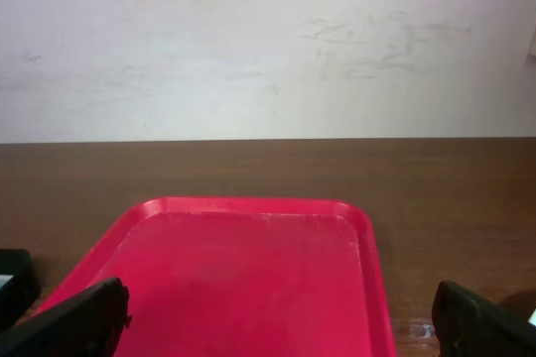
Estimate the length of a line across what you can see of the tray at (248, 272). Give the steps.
Actual span ≈ 30.1 cm
Edges: (67, 277), (380, 277)
Span in pixels = 380 - 67 = 313 px
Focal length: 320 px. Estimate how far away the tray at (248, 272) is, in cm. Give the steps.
Distance from the camera = focal length * actual span / span in pixels = 320 * 30.1 / 313 = 30.8 cm
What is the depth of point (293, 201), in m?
0.409
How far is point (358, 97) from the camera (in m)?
0.583
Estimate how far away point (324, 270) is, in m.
0.325
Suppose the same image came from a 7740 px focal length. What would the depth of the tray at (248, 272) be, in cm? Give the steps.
Distance from the camera = focal length * actual span / span in pixels = 7740 * 30.1 / 313 = 744.3 cm
